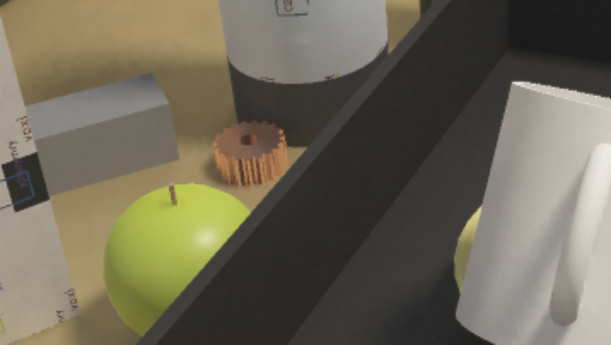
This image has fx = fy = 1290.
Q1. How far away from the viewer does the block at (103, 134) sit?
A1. around 673mm

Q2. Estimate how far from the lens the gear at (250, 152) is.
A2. around 666mm

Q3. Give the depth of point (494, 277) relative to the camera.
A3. around 474mm

